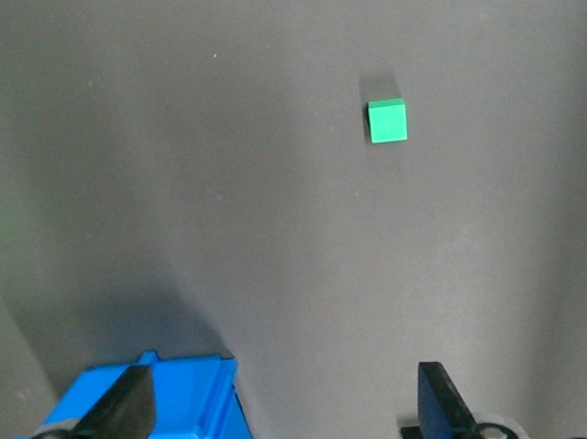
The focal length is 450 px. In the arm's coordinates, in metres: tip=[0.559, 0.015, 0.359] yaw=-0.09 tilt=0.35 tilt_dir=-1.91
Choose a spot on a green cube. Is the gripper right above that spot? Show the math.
Green cube: at (387, 119)
Where the gripper would land: (335, 140)
Gap right in the image ~ 0.052 m
Gap up in the image ~ 0.031 m
Image right, in the arm's axes = (cos(yaw), sin(yaw)) = (cos(-0.09), sin(-0.09)) = (0.996, -0.090)
Image up, in the arm's axes = (-sin(yaw), cos(yaw)) = (0.090, 0.996)
Move = gap right * image right + gap up * image up = 0.052 * (0.996, -0.090) + 0.031 * (0.090, 0.996) = (0.055, 0.026) m
New position = tip + move = (0.559, 0.015) + (0.055, 0.026) = (0.614, 0.041) m
Length of the move = sqrt(0.055**2 + 0.026**2) = 0.061 m
Lined up (within 0.02 m)? 0.061 >= 0.02, so no
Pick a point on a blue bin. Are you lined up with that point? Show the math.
Blue bin: at (191, 433)
Where the gripper would land: (335, 140)
Gap right in the image ~ -0.154 m
Gap up in the image ~ -0.296 m
Image right, in the arm's axes = (cos(yaw), sin(yaw)) = (cos(-0.09), sin(-0.09)) = (0.996, -0.090)
Image up, in the arm's axes = (-sin(yaw), cos(yaw)) = (0.090, 0.996)
Move = gap right * image right + gap up * image up = -0.154 * (0.996, -0.090) + (-0.296) * (0.090, 0.996) = (-0.180, -0.281) m
New position = tip + move = (0.559, 0.015) + (-0.180, -0.281) = (0.379, -0.266) m
Length of the move = sqrt((-0.180)**2 + (-0.281)**2) = 0.334 m
Lined up (within 0.02 m)? 0.334 >= 0.02, so no
